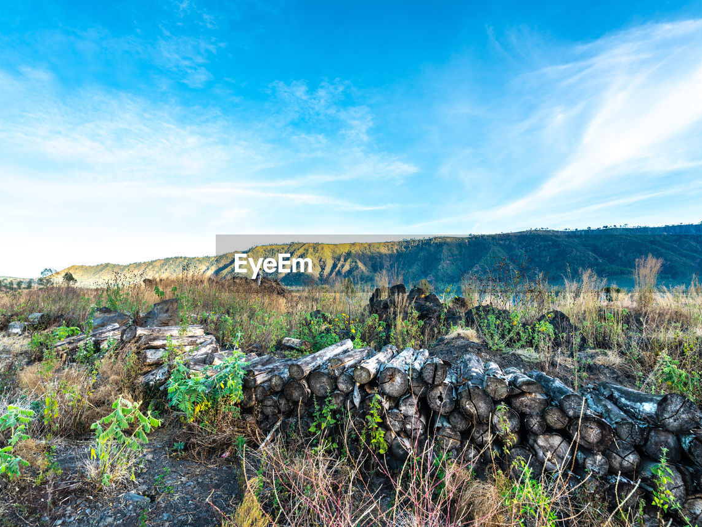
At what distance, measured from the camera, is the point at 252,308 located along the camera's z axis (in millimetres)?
8773

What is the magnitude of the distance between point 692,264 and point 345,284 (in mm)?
77002

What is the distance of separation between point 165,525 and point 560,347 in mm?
6106

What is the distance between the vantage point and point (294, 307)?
10240 millimetres

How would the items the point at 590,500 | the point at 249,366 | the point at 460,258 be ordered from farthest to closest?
1. the point at 460,258
2. the point at 249,366
3. the point at 590,500

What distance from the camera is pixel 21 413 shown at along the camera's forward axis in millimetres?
2308

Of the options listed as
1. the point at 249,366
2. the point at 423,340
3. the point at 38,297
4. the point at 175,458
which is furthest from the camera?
the point at 38,297

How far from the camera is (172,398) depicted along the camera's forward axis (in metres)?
3.36

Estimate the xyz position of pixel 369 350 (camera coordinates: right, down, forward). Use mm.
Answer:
(212, 1061, 3942)

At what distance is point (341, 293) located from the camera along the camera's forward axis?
39.4ft

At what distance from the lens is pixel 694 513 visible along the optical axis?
7.34 ft

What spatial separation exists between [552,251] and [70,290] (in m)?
76.2

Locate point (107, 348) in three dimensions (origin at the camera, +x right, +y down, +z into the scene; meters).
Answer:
(-3.55, 1.24, 4.50)

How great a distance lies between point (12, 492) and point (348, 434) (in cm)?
263

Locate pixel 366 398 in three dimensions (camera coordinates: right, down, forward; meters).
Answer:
(0.14, 1.33, 3.16)

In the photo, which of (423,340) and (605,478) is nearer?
(605,478)

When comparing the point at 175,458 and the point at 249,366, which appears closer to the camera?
the point at 175,458

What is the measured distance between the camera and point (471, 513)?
236 cm

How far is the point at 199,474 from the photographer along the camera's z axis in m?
2.82

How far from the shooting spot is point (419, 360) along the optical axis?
350 centimetres

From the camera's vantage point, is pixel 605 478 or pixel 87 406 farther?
pixel 87 406

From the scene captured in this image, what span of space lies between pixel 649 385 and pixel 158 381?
6174mm

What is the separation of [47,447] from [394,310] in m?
7.07
